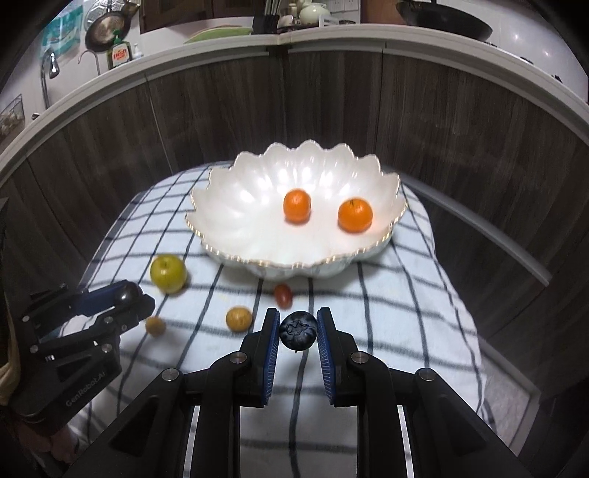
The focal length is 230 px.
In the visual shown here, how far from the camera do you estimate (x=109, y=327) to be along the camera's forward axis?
9.3cm

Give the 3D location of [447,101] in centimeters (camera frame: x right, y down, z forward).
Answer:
(31.3, -31.7, 31.3)

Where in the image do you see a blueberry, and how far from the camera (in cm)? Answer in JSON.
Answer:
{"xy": [297, 330], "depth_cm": 10.5}

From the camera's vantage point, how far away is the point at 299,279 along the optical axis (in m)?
0.262

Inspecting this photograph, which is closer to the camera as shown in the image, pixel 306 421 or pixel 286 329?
pixel 286 329

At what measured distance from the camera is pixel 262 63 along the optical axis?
0.535 m

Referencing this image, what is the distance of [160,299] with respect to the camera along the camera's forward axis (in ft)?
0.811

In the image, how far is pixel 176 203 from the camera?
0.386 metres

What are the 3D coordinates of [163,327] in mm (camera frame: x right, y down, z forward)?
(-150, 83, 213)

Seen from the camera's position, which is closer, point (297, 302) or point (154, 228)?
point (297, 302)

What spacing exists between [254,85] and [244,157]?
43.6 centimetres

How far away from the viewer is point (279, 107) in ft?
2.260

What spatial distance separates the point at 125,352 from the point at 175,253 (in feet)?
0.531

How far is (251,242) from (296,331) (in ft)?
0.683

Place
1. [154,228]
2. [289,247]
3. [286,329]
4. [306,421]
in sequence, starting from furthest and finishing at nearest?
1. [154,228]
2. [289,247]
3. [306,421]
4. [286,329]

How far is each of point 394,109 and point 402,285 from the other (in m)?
0.438

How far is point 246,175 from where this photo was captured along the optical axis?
0.363m

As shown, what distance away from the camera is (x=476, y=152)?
32.9 centimetres
